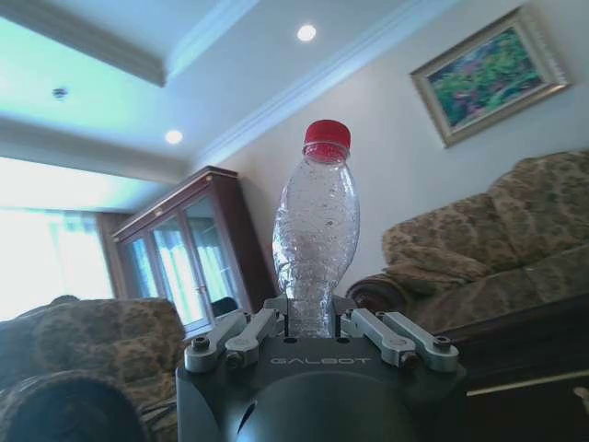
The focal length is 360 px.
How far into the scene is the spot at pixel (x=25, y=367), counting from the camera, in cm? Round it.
Depth: 130 centimeters.
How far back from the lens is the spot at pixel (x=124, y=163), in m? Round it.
Depth: 3.37 meters.
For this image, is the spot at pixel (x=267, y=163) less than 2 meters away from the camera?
No.
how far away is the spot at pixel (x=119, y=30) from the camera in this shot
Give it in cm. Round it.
I'd say 225 centimeters.
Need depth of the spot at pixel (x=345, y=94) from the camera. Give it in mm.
Roughly 2974 millimeters from the viewpoint.
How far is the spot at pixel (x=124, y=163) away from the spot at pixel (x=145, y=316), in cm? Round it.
I'd say 203 centimeters.
